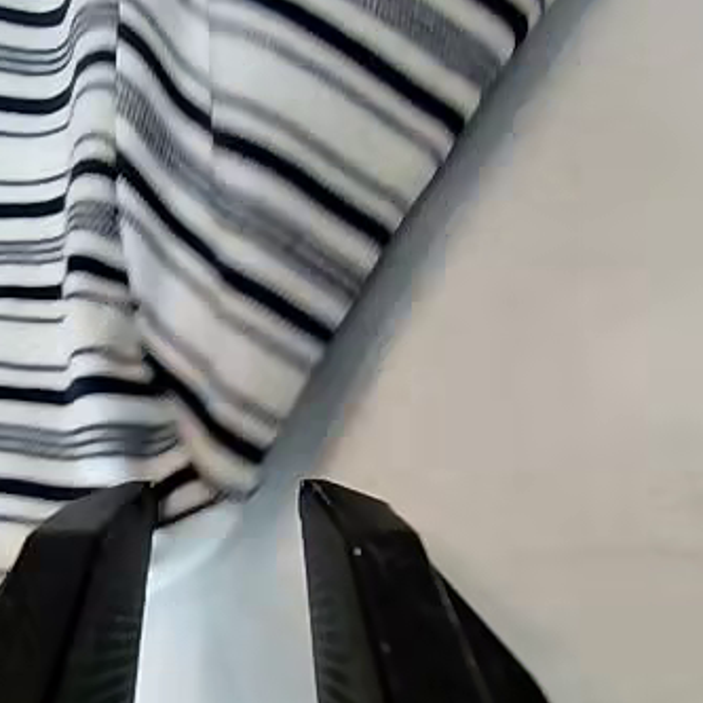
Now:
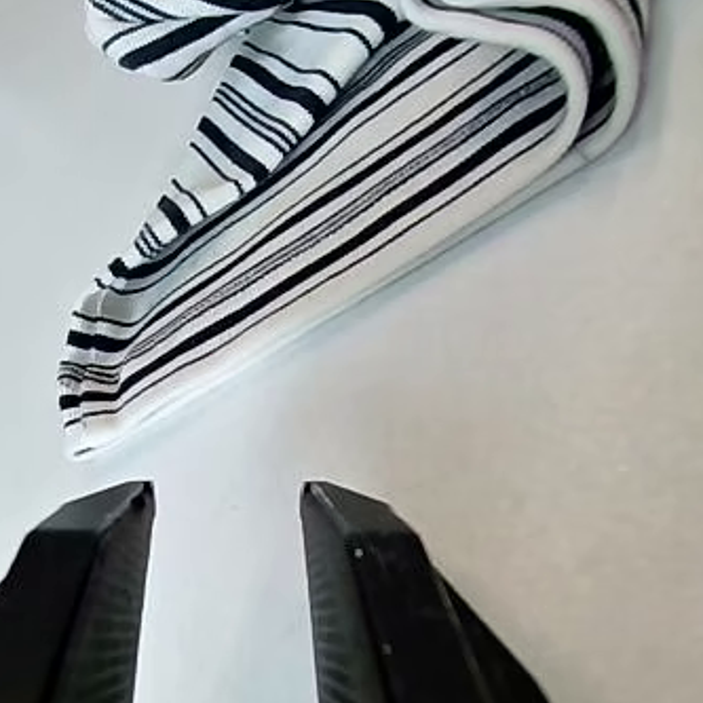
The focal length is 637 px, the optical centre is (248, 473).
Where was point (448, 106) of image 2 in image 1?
moved
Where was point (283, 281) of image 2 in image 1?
moved
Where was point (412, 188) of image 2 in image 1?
moved
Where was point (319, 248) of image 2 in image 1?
moved
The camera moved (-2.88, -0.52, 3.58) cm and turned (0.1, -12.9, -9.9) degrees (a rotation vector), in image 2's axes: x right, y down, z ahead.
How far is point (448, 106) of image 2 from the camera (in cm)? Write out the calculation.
Same point in image 1: it moved, so can't triangulate
Estimated depth ≈ 13.6 cm
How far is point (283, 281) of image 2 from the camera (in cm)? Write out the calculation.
Same point in image 1: it moved, so can't triangulate
Estimated depth ≈ 15.3 cm
